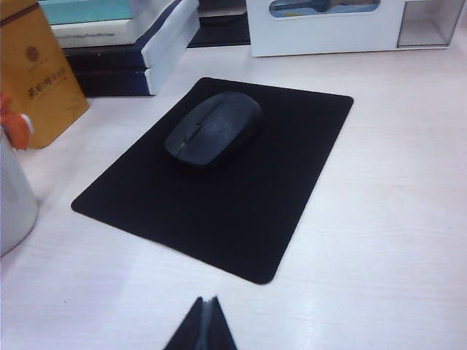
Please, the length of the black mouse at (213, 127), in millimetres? 90 millimetres.
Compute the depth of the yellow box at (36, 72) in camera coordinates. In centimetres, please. 32.0 centimetres.
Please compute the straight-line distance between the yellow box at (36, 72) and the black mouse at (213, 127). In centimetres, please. 18.5 centimetres.
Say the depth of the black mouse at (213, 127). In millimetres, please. 283 millimetres.
